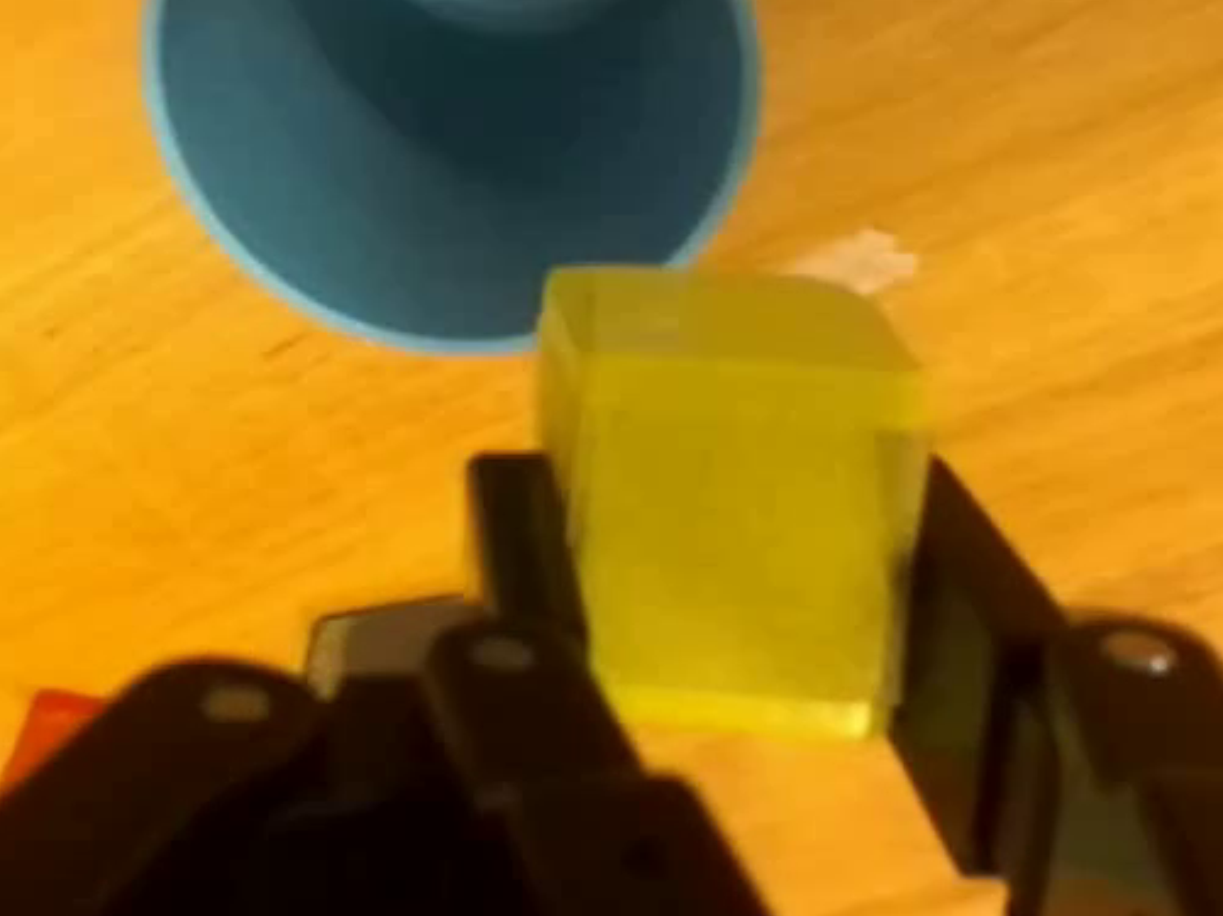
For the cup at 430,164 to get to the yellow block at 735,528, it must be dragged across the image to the right.
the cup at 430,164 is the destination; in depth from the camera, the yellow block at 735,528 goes farther
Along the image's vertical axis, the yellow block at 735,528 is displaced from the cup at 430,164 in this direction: down.
